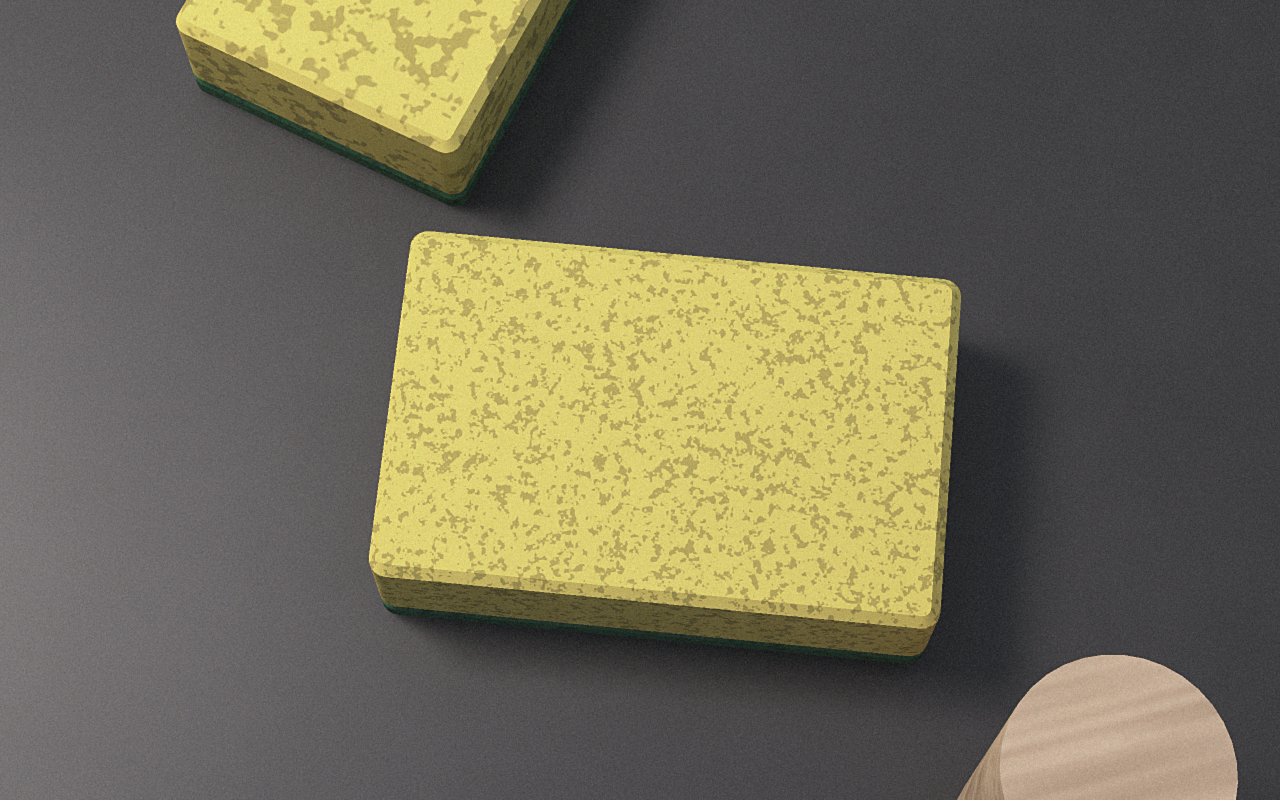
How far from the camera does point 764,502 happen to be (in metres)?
0.54

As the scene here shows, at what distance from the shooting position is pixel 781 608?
0.53 meters

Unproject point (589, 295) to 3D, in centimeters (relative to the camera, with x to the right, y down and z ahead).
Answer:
(-1.0, -2.1, 55.1)

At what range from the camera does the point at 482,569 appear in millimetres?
533

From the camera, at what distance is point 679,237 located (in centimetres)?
59.1

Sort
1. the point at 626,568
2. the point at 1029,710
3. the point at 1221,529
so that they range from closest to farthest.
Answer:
1. the point at 1029,710
2. the point at 626,568
3. the point at 1221,529

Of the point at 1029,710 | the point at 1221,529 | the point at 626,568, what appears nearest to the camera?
the point at 1029,710

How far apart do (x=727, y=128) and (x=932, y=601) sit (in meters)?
0.12

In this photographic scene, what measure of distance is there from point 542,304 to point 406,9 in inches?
2.83

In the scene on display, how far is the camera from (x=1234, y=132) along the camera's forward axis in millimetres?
599

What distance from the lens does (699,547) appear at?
534mm

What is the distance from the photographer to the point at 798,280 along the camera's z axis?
0.55 m

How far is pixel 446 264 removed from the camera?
1.813 feet

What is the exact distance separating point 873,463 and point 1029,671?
0.192 feet

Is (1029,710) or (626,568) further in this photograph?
(626,568)

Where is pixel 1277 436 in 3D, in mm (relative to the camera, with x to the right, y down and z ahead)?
(134, 8, 578)

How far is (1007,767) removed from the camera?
0.47 metres

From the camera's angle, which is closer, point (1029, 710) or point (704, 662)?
point (1029, 710)

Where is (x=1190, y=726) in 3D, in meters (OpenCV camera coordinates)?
(0.095, 0.056, 0.476)

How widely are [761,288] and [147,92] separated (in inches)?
5.81

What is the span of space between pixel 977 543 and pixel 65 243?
0.20m

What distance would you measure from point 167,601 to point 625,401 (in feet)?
0.34
